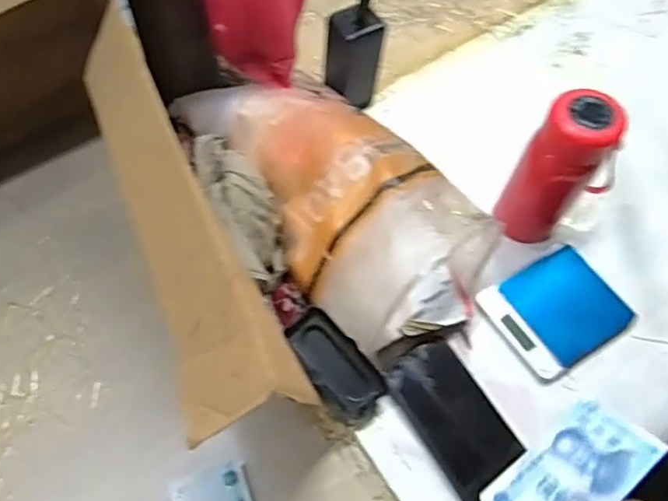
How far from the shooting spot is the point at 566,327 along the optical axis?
63.6 centimetres

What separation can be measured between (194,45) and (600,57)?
0.555 meters

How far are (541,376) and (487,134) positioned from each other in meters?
0.322

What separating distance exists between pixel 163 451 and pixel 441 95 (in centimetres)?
55.7

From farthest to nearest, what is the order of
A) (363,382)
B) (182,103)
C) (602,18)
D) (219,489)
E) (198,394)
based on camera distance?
(602,18), (182,103), (363,382), (219,489), (198,394)

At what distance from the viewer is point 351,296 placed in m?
0.566

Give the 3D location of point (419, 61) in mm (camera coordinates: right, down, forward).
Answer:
(114, -261, 835)

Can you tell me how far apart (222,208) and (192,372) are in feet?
0.726

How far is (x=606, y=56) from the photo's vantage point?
0.843 m

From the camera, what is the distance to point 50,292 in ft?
2.054

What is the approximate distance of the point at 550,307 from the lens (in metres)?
0.641

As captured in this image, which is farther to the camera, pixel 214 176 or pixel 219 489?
pixel 214 176

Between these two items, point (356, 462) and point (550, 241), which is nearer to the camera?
point (356, 462)

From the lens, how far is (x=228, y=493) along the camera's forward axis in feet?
1.728

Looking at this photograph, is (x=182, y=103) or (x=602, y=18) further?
(x=602, y=18)

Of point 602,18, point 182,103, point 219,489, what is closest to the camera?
point 219,489

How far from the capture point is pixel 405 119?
0.772m

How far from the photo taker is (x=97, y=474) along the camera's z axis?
1.807 feet

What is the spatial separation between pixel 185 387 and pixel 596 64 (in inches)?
28.29

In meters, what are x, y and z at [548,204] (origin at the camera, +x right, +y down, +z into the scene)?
(0.219, -0.048, 0.648)

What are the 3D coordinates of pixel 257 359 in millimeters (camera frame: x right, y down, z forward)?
(-46, 64, 349)

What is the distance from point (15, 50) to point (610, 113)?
0.614m

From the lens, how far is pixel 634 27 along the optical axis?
867 mm
